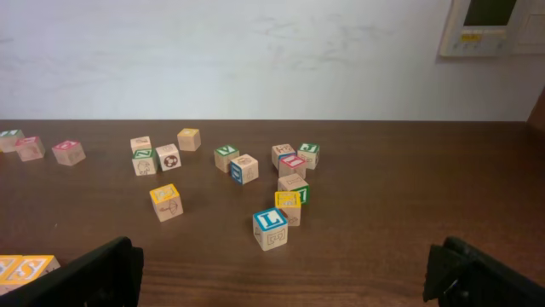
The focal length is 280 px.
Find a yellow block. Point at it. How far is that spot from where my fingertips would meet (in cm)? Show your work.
Where the fingertips would meet: at (269, 254), depth ≈ 9.5 cm
Yellow block: at (163, 193), depth ≈ 34.7 cm
Ahead = object depth - fingertip depth = 34.7 - 9.5 = 25.2 cm
Right of the fingertips ≈ -13.3 cm
Down from the fingertips ≈ 1.6 cm
Total distance = sqrt(ahead^2 + right^2 + down^2) = sqrt(25.2^2 + (-13.3)^2 + 1.6^2) = 28.5 cm
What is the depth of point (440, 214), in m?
0.35
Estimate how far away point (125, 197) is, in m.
0.38
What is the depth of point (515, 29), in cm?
51.5
